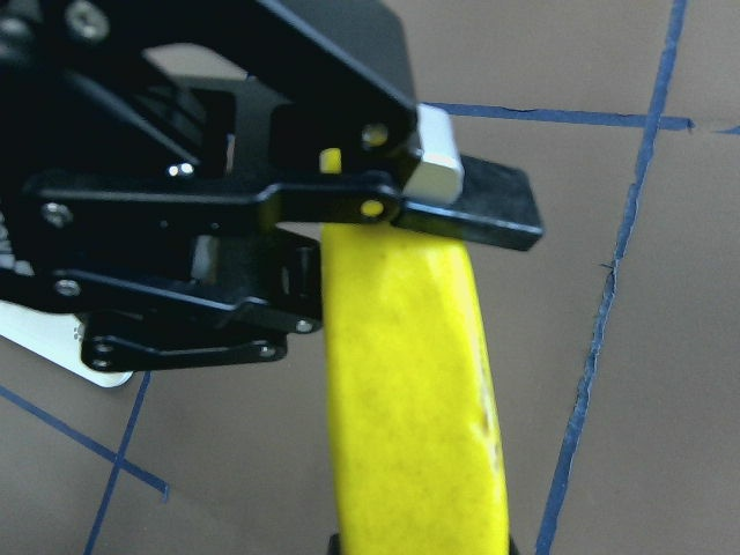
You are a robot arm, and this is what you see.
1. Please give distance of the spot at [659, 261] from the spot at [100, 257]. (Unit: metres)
0.353
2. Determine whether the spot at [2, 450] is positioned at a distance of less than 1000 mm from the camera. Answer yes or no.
yes
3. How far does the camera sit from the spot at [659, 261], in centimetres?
36.1
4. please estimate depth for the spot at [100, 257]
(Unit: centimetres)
11.4
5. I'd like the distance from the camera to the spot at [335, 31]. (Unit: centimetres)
8.7
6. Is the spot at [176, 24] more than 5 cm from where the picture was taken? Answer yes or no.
yes
